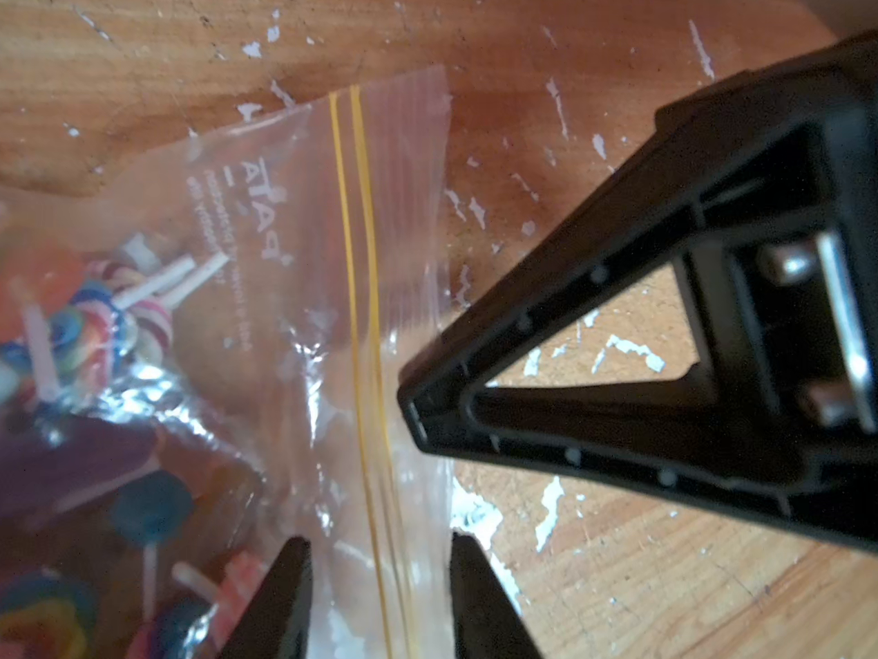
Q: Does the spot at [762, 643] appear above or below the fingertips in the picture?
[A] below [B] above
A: A
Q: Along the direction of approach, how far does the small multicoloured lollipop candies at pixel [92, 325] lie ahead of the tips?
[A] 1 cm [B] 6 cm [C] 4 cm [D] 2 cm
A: D
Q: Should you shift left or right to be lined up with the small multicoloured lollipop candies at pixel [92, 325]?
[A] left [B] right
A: A
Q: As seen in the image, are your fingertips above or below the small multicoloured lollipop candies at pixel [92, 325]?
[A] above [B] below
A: B
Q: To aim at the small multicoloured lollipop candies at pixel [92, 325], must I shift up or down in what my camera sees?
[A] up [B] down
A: A
